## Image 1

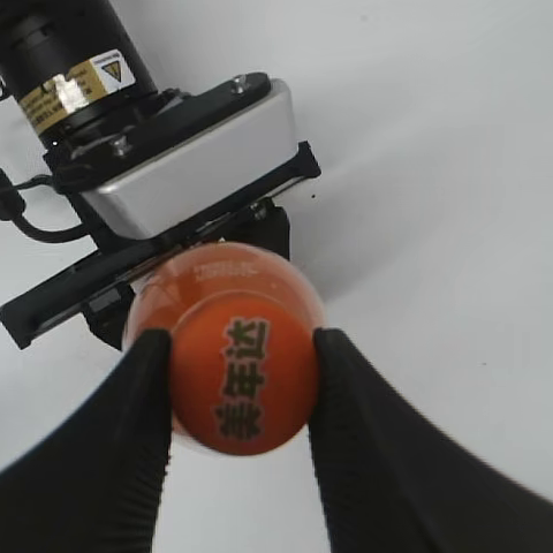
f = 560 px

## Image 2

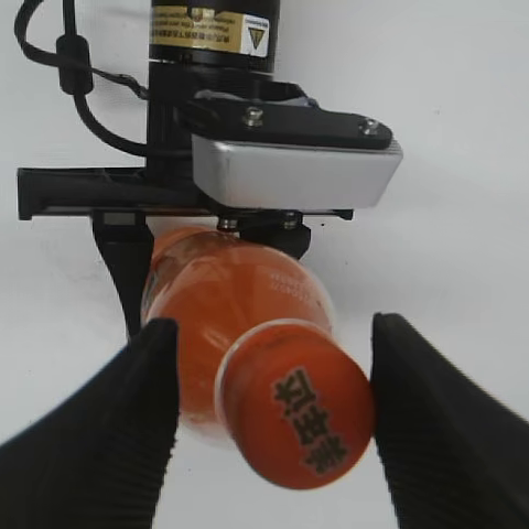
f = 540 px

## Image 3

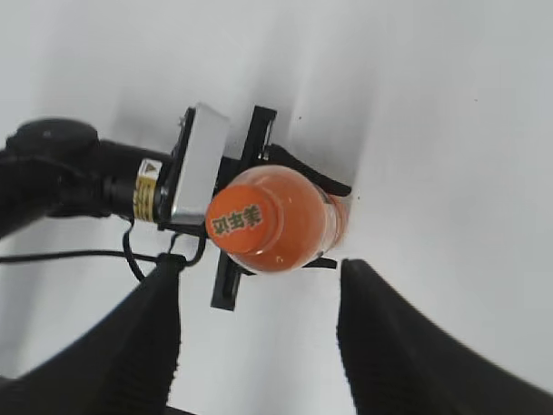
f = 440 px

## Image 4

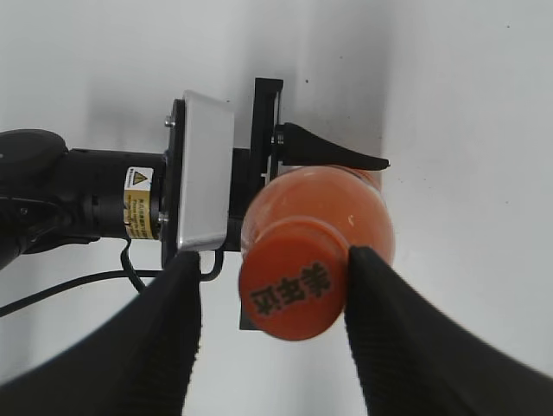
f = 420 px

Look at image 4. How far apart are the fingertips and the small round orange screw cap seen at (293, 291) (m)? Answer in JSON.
{"value_m": 0.013}
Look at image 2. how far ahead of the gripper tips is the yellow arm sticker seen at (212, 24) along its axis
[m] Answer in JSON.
{"value_m": 0.129}
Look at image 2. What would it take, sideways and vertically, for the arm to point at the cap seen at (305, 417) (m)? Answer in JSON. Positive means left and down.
{"left_m": -0.005, "down_m": 0.000}
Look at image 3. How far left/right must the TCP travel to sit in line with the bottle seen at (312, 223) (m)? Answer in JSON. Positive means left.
{"left_m": -0.027}
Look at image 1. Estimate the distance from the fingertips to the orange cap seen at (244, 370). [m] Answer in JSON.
{"value_m": 0.017}
